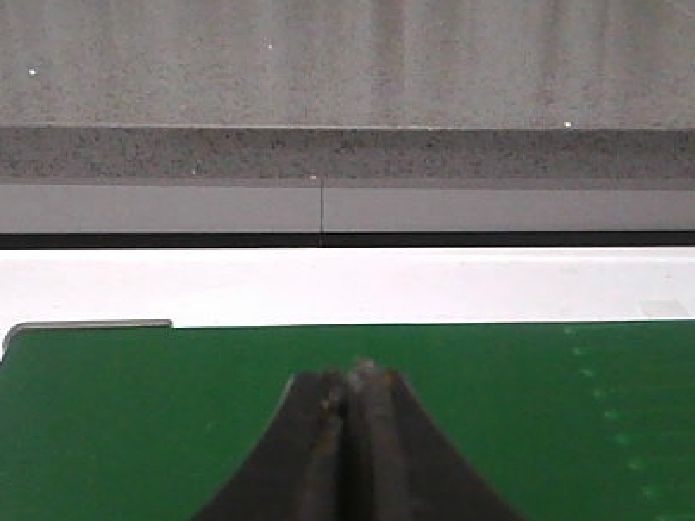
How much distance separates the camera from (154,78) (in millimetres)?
655

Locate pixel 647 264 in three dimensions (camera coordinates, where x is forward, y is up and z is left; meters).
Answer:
(0.609, -0.003, -0.215)

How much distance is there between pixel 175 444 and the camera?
34.8cm

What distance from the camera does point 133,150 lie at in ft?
1.900

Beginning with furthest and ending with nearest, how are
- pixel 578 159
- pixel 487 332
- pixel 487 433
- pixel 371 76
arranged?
1. pixel 371 76
2. pixel 578 159
3. pixel 487 332
4. pixel 487 433

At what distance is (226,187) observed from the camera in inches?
23.53

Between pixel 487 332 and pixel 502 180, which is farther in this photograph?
pixel 502 180

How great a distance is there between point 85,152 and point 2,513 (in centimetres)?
31.8

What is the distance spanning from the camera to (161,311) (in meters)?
0.549

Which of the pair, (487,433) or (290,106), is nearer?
(487,433)

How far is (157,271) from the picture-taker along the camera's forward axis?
593 millimetres

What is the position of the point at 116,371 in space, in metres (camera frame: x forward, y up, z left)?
(0.388, -0.051, 0.105)

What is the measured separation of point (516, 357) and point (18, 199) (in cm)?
38.2

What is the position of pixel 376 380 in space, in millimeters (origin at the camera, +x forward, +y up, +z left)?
(114, -16, -4)

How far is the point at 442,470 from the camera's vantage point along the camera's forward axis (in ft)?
0.296

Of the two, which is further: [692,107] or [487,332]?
[692,107]

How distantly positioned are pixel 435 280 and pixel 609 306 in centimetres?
11.6

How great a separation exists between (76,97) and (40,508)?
37.3cm

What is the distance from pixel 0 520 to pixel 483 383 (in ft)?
0.670

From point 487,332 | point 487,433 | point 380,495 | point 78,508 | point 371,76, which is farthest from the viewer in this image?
point 371,76

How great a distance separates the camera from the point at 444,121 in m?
0.584

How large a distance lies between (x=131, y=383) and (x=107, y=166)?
0.814 ft

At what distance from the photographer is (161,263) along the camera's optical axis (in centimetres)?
60.2
